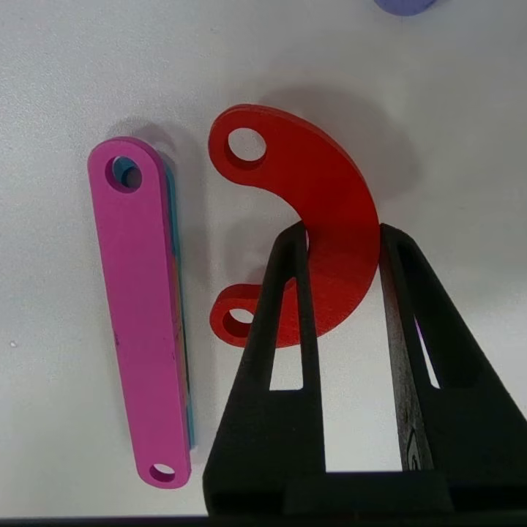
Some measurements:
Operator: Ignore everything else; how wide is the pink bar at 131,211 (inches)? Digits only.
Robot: 0.8
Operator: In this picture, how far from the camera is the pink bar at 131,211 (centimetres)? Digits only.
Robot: 12.8
